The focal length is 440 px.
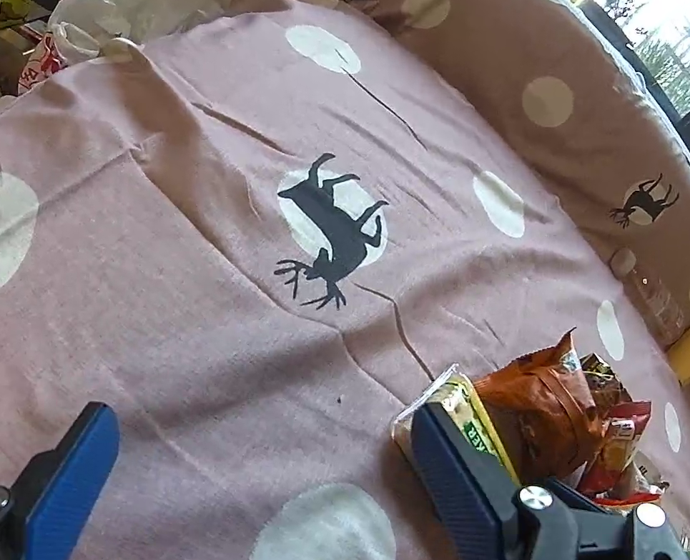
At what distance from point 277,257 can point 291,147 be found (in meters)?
0.079

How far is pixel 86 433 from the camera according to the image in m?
0.089

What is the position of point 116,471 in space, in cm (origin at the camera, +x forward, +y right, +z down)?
(11.9, -7.3, 6.3)

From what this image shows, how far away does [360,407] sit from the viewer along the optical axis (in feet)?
0.628

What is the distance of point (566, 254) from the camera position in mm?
398

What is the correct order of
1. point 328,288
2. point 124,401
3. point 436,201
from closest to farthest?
point 124,401 → point 328,288 → point 436,201

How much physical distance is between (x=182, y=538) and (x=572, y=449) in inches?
8.05

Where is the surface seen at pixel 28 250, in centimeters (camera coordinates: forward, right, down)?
(13.3, -11.7, -1.2)

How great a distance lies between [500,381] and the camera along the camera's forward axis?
246mm

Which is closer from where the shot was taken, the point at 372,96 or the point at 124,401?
the point at 124,401

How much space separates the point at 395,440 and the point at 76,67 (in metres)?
0.265

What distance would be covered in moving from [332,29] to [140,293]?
324 millimetres

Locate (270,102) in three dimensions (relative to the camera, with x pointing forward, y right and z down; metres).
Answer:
(0.255, -0.043, -0.111)

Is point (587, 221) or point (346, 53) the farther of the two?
point (587, 221)

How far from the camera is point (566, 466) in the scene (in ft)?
0.704

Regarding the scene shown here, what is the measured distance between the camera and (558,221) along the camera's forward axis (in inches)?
17.33

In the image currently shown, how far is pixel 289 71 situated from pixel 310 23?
101 millimetres

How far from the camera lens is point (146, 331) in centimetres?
14.8

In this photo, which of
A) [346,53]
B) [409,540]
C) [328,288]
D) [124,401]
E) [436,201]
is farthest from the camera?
[346,53]

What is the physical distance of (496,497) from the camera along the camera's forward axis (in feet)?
0.258

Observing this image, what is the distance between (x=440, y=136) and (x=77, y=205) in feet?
0.983

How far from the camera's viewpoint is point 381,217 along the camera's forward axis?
0.262 metres

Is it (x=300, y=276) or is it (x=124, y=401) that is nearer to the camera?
(x=124, y=401)
